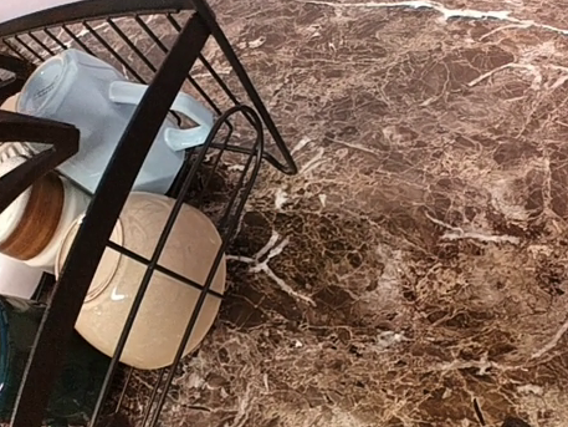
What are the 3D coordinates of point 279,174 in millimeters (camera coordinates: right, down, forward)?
(-4, -27, 304)

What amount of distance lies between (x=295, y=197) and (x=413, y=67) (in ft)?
0.44

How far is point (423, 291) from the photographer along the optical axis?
0.24 m

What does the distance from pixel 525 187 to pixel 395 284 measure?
0.339 feet

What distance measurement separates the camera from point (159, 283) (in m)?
0.22

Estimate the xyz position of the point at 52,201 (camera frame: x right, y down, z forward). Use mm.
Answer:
(-157, -10, 260)

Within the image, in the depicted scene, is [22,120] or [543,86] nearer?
[22,120]

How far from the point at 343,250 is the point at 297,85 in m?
0.14

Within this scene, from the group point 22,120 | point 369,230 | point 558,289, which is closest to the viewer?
point 22,120

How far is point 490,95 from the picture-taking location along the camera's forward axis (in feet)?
0.88

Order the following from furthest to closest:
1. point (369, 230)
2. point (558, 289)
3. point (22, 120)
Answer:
point (369, 230) > point (558, 289) > point (22, 120)

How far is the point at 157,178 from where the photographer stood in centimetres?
28.7

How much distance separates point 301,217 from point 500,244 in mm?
130

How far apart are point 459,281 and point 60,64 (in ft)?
0.91

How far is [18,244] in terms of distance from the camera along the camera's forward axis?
0.24 m

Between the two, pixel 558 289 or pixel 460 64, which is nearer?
pixel 558 289

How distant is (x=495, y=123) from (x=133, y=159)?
23.0 centimetres

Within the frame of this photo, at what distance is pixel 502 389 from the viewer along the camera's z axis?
0.20 m

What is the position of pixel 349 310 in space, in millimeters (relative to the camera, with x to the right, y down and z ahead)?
(39, 58, 249)

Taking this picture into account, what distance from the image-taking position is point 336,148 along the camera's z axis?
0.30m

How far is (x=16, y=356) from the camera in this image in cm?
20.5

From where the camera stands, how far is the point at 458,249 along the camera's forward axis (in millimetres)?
239

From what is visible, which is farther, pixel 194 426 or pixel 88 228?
pixel 194 426
